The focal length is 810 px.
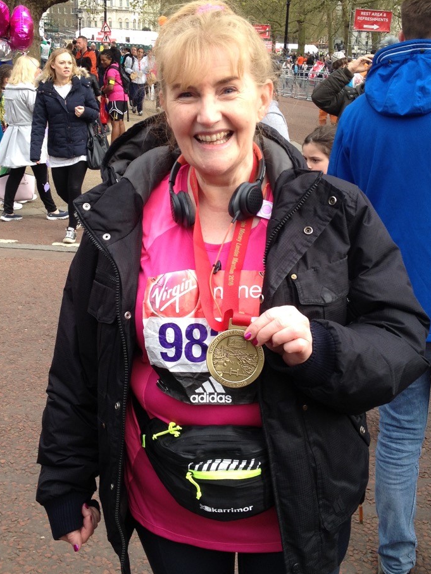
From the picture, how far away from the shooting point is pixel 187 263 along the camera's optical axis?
183 cm

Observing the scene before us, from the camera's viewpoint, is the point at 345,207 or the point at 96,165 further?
the point at 96,165

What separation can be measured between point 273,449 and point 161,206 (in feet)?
2.10

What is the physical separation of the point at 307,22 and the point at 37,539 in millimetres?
54287

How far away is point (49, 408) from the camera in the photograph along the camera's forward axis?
199 cm

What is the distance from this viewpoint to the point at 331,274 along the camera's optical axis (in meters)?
1.74

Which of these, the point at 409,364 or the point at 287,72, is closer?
the point at 409,364

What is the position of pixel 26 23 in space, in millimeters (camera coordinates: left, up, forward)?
(3342, 4653, 14037)

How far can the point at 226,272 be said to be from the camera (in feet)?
5.81

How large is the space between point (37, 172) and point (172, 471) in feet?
25.1

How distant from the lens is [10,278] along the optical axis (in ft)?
22.4

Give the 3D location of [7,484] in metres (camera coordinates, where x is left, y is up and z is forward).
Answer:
(0.92, -0.87, 3.61)

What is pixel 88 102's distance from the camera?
26.8 ft

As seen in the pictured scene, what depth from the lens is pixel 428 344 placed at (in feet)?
8.85

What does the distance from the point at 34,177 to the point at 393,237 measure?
365 inches

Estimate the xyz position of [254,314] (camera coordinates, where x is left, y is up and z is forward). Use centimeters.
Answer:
(-8, -6, 175)

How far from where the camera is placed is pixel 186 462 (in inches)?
68.2

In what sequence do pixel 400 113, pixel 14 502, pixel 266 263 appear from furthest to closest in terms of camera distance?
pixel 14 502
pixel 400 113
pixel 266 263

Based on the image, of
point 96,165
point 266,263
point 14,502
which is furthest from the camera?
point 96,165

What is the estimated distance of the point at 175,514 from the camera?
1.87 meters

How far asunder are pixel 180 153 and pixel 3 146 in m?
7.34

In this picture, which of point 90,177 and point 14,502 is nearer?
point 14,502

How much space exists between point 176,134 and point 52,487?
0.89 m
